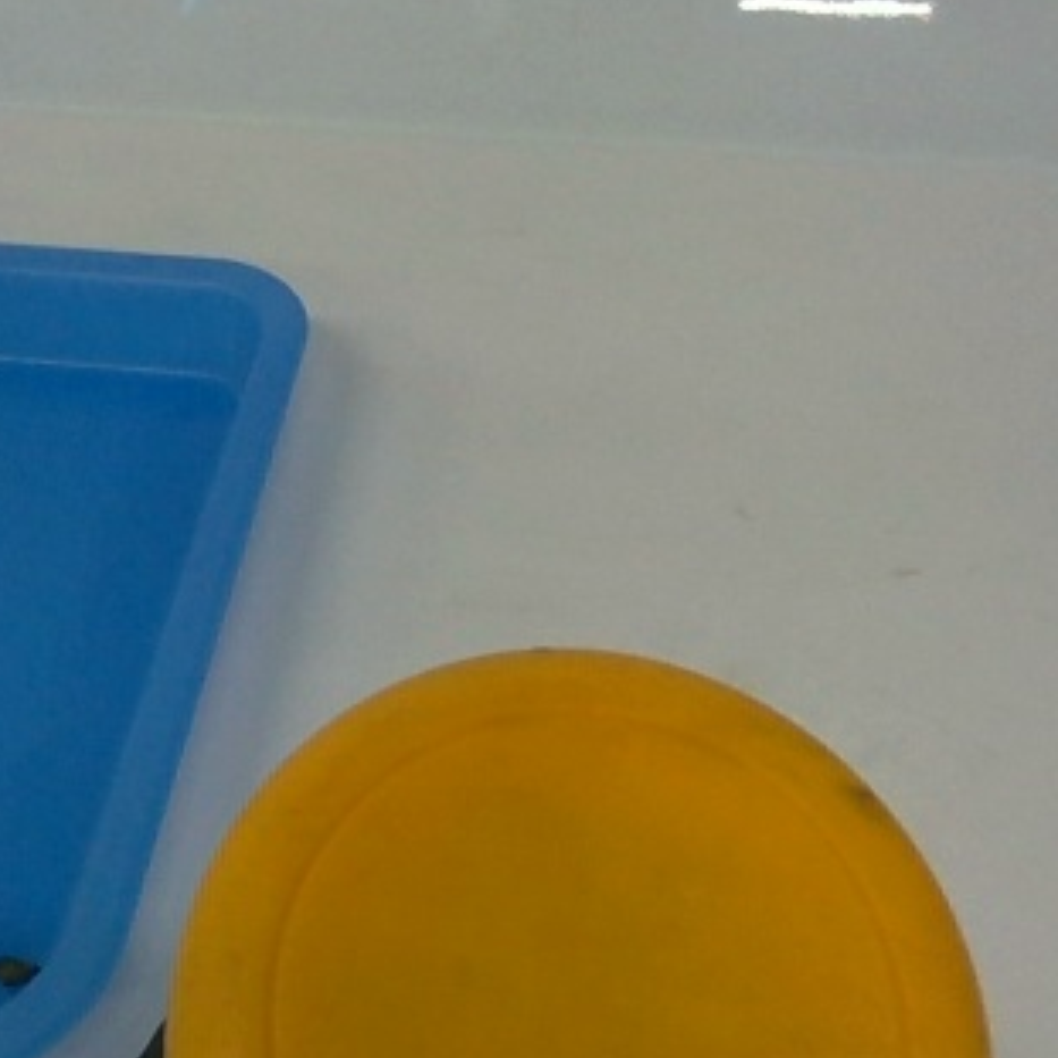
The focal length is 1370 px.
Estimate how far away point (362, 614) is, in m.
0.37
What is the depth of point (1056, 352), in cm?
43.5
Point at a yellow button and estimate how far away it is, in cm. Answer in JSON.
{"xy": [580, 1046], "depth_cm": 6.2}
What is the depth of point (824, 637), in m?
0.36
